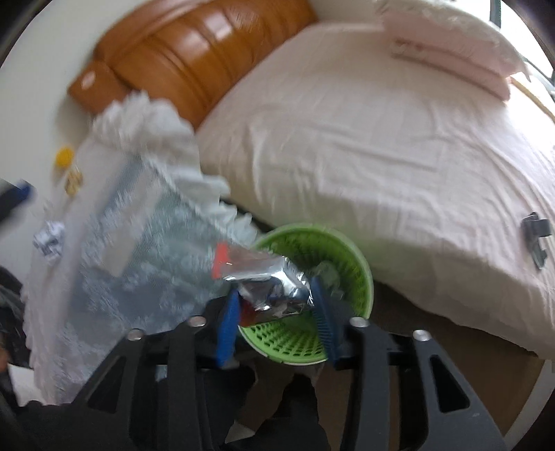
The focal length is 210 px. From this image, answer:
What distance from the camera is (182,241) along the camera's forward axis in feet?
1.046

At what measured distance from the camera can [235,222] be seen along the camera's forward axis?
0.421 m

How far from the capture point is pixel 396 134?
0.470m

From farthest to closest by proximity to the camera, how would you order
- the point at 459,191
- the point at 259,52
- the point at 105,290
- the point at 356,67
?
1. the point at 259,52
2. the point at 356,67
3. the point at 459,191
4. the point at 105,290

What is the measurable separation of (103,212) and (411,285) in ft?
1.975

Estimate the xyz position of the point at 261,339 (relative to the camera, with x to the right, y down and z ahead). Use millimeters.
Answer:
(-31, 222, 387)

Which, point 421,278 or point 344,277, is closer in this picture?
point 421,278

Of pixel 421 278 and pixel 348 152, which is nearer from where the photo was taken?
pixel 421 278

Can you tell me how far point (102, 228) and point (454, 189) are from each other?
67.3cm

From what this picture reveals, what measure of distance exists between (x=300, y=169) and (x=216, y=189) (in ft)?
0.810

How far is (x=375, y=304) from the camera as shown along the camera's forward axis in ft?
2.489

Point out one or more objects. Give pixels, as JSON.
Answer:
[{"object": "grey clip", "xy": [536, 234]}]

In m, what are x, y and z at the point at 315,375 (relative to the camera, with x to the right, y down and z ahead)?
(0.158, 0.600, 0.714)

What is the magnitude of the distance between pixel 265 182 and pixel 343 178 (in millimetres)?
192

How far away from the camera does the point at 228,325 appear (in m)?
0.083

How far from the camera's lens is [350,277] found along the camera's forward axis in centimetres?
46.5

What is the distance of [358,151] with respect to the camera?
480 mm

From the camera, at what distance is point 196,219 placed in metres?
0.332
